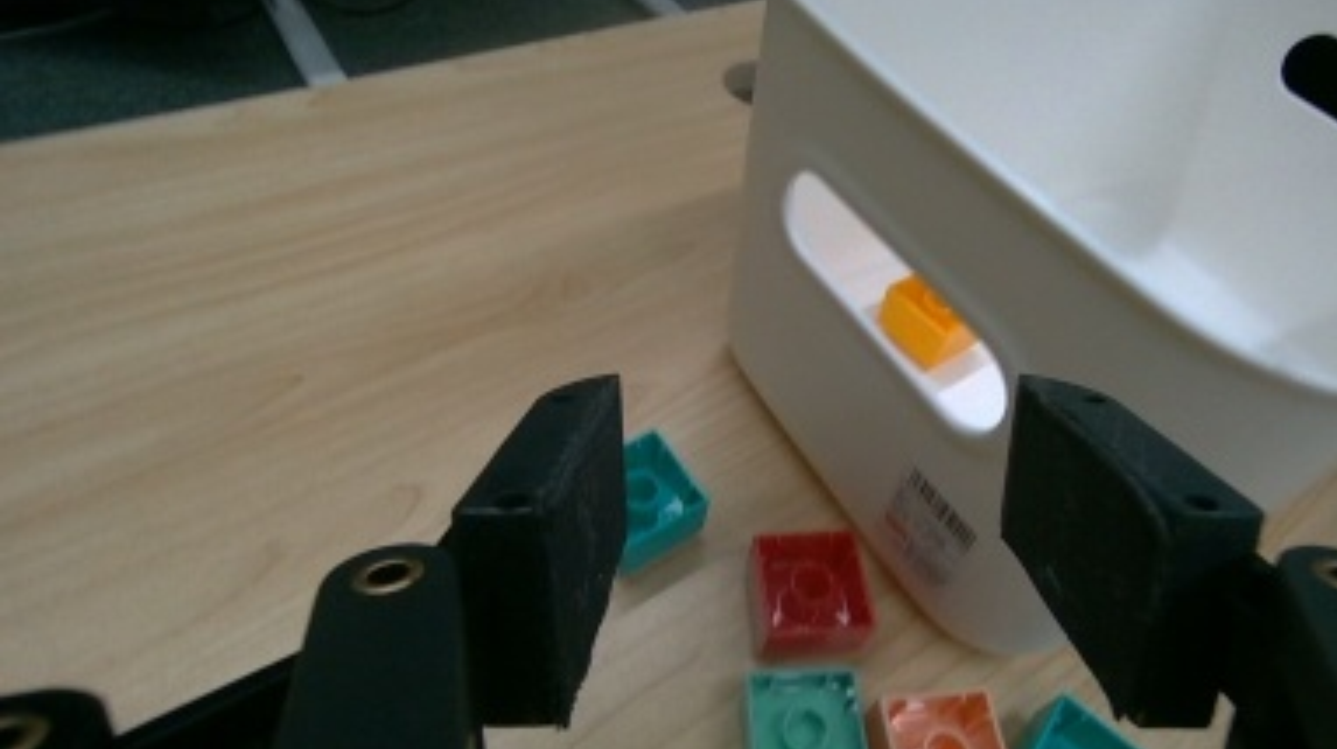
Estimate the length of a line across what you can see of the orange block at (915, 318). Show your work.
Actual size ≈ 3.5 cm
Edges: (888, 292), (953, 356)
Size in the image = sqrt((953 - 888)^2 + (356 - 292)^2) = 91 px
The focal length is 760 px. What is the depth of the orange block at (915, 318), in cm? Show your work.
Depth = focal length * actual size / size in the image = 760 * 3.5 / 91 = 29.2 cm
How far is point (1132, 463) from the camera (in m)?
0.077
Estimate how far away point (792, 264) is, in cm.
21.6
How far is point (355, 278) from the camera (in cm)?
29.6
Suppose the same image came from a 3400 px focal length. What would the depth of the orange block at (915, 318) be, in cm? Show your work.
Depth = focal length * actual size / size in the image = 3400 * 3.5 / 91 = 130.8 cm
